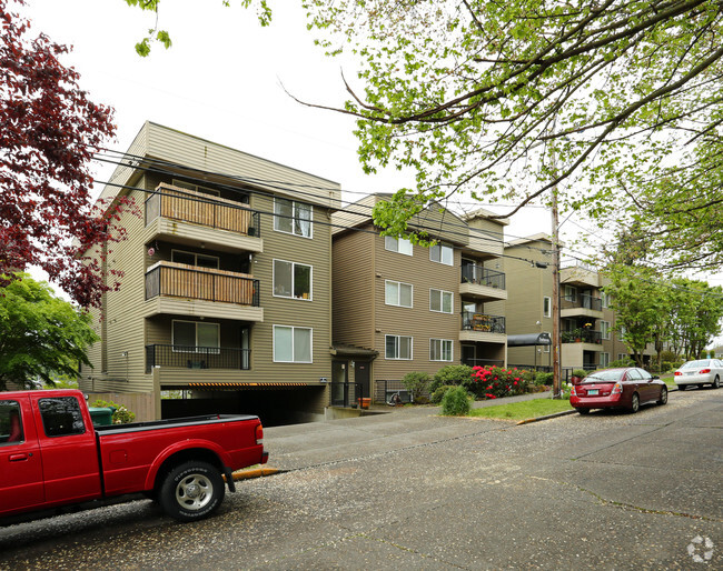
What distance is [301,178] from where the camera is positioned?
2253cm

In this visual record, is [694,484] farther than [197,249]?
No

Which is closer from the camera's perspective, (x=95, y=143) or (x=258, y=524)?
(x=258, y=524)

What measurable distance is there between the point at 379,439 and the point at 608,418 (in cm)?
708

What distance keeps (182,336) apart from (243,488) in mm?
11857

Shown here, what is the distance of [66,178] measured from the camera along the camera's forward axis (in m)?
7.80

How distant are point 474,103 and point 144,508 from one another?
301 inches

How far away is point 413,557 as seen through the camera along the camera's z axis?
5113 mm

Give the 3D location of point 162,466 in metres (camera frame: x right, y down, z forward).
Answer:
(-2.54, 2.32, 6.59)

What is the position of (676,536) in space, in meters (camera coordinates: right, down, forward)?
(3.37, 2.68, 5.50)

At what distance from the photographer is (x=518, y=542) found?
542cm

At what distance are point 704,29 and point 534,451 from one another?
8026 millimetres

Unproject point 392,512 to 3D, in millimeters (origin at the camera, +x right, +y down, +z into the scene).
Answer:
(395, 2939, 6645)

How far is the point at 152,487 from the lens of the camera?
634 centimetres

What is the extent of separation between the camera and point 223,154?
20234 mm

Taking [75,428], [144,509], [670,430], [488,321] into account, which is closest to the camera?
[75,428]

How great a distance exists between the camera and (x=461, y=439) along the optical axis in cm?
1290

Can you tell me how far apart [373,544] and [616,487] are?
416 centimetres

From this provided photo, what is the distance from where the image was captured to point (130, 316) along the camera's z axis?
20.6 meters

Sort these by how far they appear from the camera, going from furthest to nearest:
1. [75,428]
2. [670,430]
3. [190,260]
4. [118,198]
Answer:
[190,260] → [670,430] → [118,198] → [75,428]

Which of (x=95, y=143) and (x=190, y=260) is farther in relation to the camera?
(x=190, y=260)

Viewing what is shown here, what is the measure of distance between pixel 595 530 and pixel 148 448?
5.34m

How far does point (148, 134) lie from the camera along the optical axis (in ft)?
60.4
